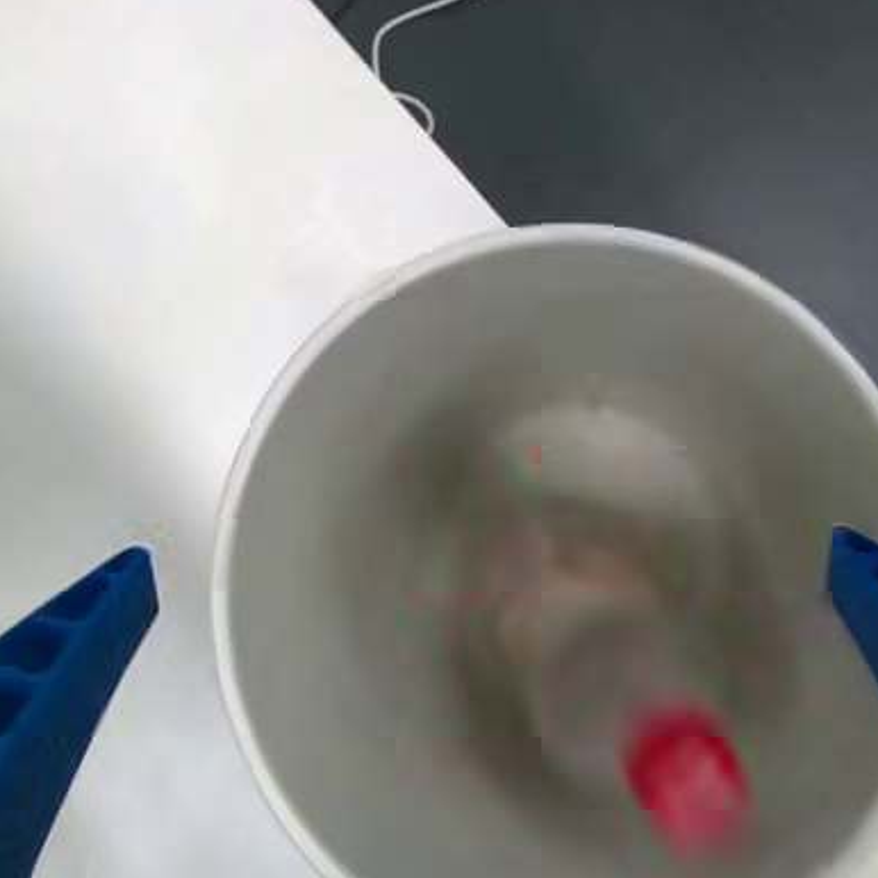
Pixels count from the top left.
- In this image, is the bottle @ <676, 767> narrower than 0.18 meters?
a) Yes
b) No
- a
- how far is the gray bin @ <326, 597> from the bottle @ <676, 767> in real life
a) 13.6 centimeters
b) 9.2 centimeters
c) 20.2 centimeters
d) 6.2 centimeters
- a
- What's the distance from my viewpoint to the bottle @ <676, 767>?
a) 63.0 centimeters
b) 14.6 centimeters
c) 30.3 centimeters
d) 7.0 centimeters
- c
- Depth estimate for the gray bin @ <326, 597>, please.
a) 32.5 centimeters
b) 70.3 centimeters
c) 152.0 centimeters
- a
